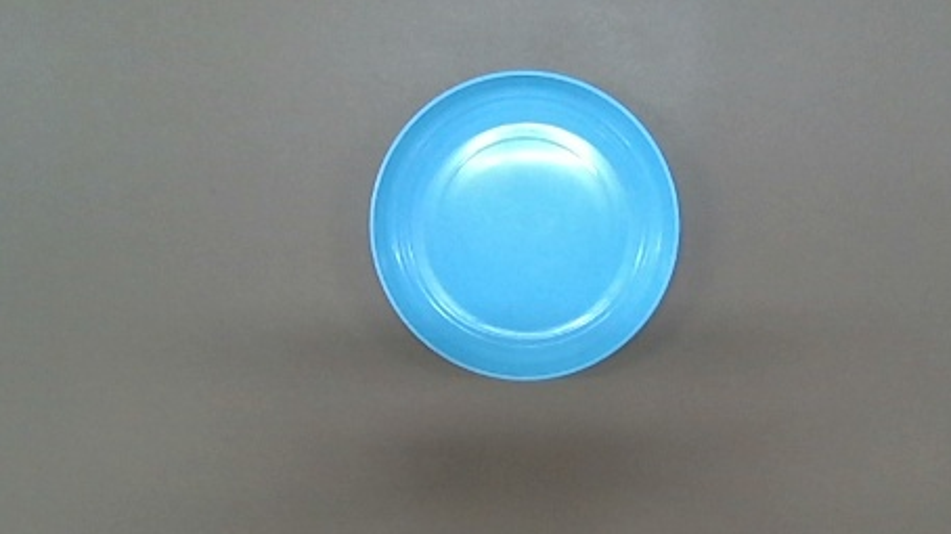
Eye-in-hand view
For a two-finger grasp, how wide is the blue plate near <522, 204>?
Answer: Probably around 19.5cm.
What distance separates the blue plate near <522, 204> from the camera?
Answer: The blue plate near <522, 204> sits about 53.2cm away.
